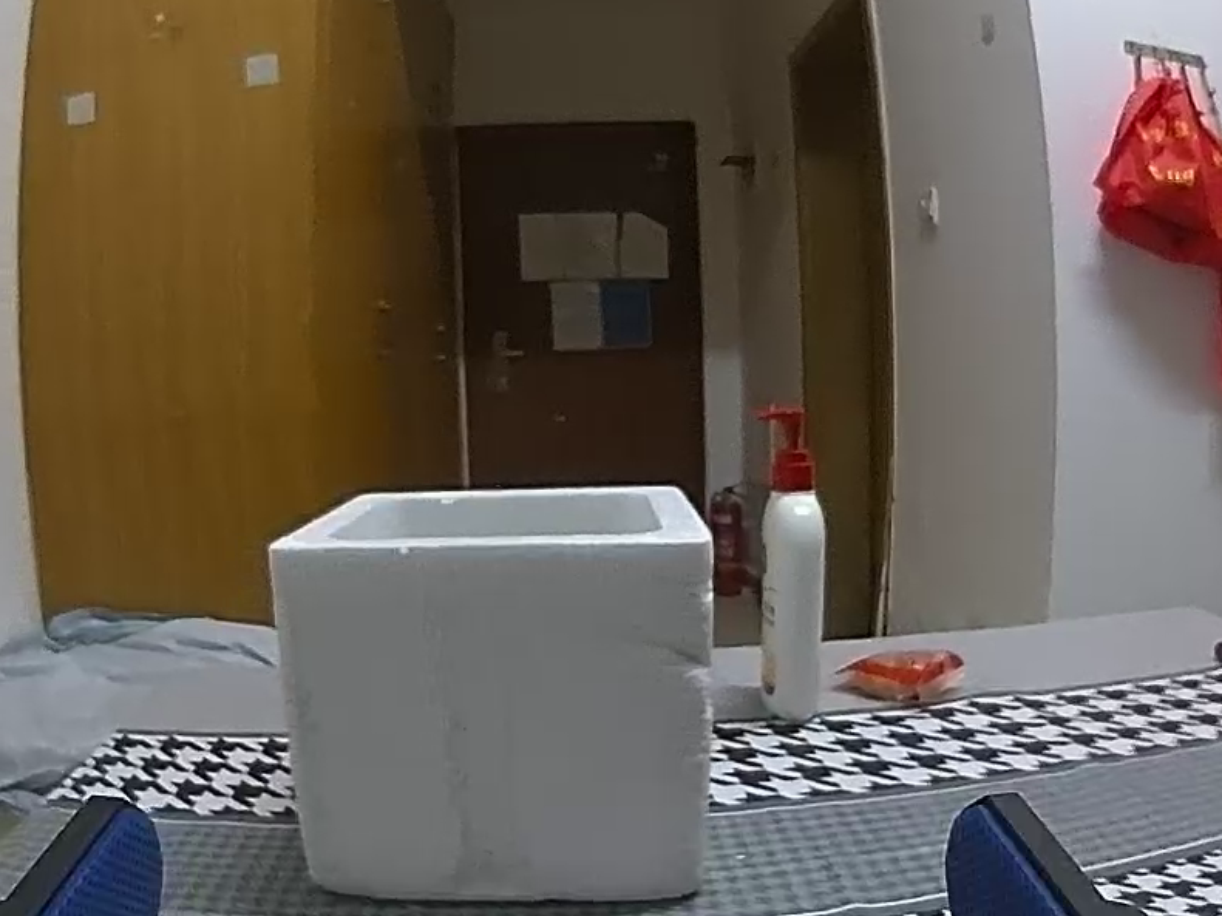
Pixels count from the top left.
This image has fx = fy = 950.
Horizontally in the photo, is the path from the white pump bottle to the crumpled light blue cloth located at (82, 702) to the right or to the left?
Left.

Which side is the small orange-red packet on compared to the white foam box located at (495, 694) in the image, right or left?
Right.

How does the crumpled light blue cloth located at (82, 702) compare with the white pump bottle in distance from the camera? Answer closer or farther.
Farther.

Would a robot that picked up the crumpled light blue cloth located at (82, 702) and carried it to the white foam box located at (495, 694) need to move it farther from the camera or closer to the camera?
Closer.

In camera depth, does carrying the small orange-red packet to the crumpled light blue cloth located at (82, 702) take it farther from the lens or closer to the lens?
Farther.

